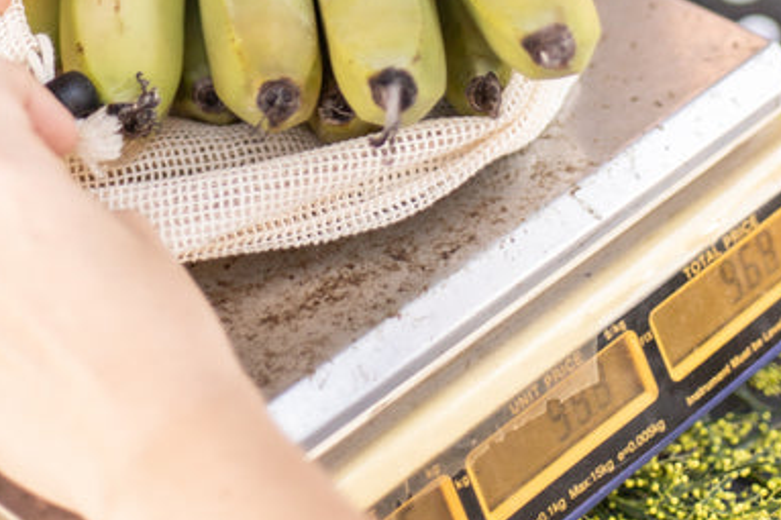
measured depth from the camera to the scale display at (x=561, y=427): 59.0 centimeters.
